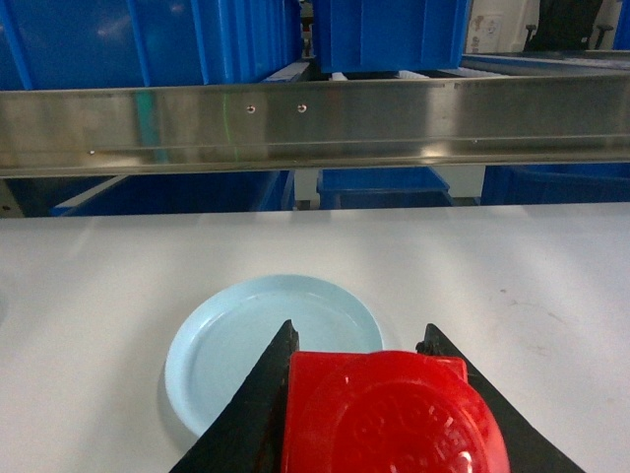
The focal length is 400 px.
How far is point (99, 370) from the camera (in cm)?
34.8
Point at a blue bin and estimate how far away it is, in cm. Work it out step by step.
Location: (359, 34)
Opposite edges: (313, 36), (465, 36)
Span in pixels = 465 - 313 = 152 px
Real span ~ 31.9 cm
Distance = focal length * real span / span in pixels = 400 * 31.9 / 152 = 83.9 cm
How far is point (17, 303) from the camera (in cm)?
42.1
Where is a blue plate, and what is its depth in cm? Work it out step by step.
Location: (223, 337)
Opposite edges: (165, 385), (352, 295)
Span in pixels = sqrt((352 - 165)**2 + (385 - 295)**2) = 208 px
Real span ~ 18.3 cm
Distance = focal length * real span / span in pixels = 400 * 18.3 / 208 = 35.2 cm
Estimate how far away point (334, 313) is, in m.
0.391
